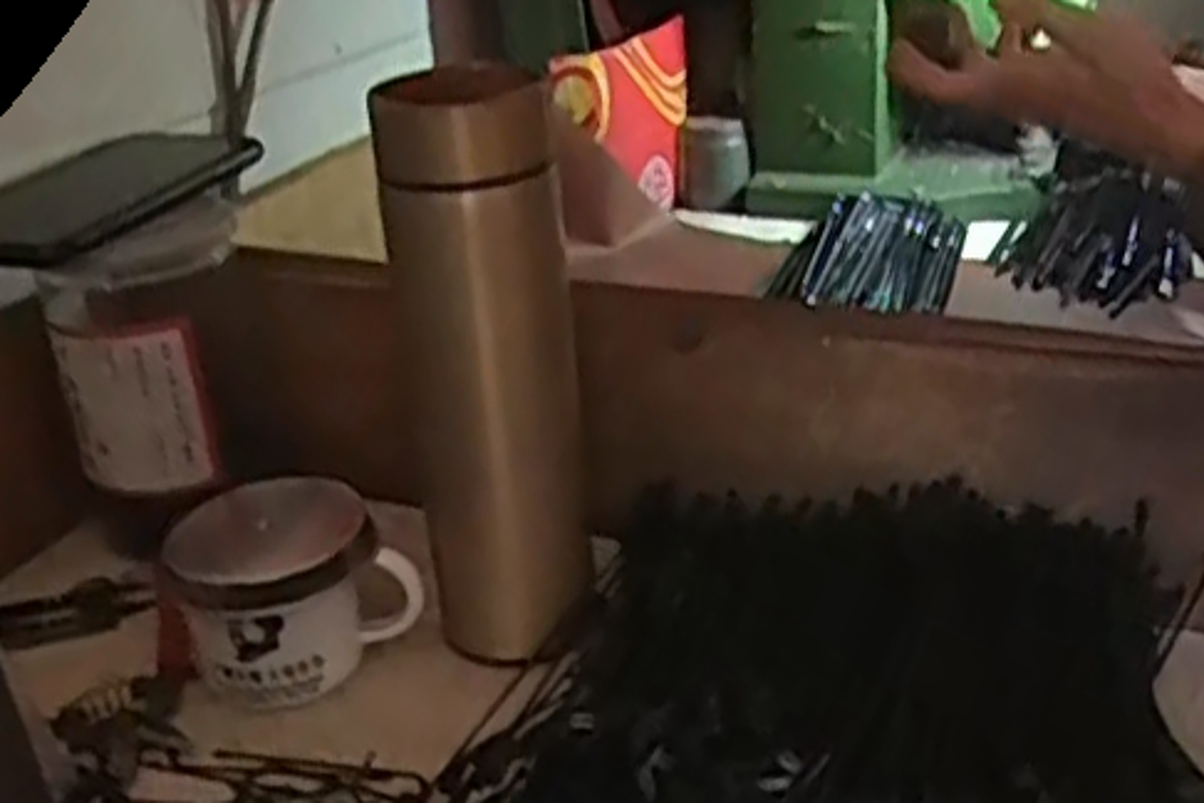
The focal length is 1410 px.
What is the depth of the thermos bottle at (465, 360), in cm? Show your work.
Edges: (450, 64), (530, 657)
Actual span ≈ 23.1 cm
Apparent span = √((530 - 450)² + (657 - 64)²) = 598 px
Depth = focal length × actual span / apparent span = 1410 × 23.1 / 598 = 54.5 cm
